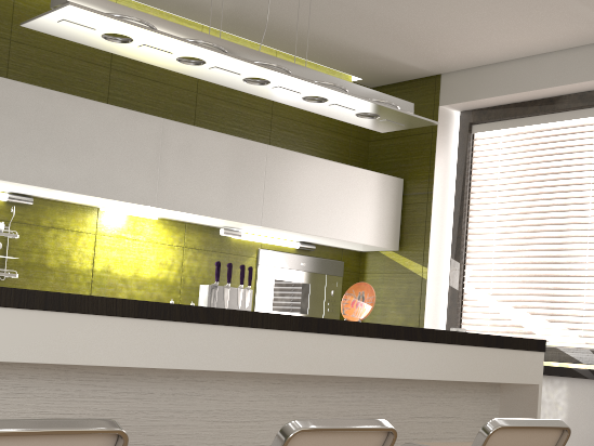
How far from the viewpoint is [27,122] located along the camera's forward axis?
4203 mm

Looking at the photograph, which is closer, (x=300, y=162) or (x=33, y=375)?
(x=33, y=375)

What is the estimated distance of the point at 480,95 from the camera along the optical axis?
5430 mm

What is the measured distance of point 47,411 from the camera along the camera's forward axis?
9.25ft

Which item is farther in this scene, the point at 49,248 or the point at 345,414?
the point at 49,248

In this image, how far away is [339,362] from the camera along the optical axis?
3321mm

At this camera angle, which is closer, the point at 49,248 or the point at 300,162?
the point at 49,248

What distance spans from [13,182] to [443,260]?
257cm

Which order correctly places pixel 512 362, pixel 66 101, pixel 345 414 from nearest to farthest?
pixel 345 414, pixel 512 362, pixel 66 101

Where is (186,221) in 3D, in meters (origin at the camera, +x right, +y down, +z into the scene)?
(-0.58, -0.01, 5.07)

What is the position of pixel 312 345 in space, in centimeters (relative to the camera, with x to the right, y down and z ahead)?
(5, 42, 324)

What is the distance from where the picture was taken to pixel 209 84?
5.26 m

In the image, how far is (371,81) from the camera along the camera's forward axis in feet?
19.5

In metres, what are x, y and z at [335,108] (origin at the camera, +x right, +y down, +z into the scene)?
(0.16, -0.45, 3.88)

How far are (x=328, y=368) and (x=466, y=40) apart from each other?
239 centimetres

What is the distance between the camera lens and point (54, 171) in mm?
4275

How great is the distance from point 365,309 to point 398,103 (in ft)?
2.85

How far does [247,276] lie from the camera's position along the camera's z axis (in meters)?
5.37

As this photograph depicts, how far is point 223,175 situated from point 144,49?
1.64 metres

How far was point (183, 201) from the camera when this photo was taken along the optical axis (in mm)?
4713

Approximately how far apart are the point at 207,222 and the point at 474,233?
1592mm

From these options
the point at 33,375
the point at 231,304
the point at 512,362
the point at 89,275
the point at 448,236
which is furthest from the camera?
the point at 448,236

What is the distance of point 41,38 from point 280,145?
59.5 inches
